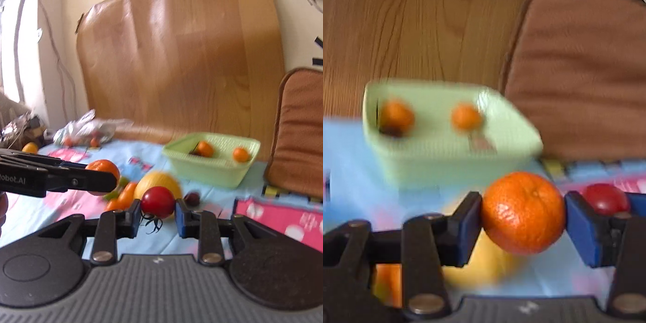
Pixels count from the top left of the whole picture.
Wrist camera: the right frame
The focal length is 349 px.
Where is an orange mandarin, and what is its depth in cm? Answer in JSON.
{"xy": [522, 213], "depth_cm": 13.5}
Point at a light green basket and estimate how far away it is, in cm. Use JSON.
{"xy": [450, 158], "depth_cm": 29.4}
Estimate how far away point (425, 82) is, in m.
0.480
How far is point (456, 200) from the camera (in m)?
0.311
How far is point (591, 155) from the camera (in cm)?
44.4
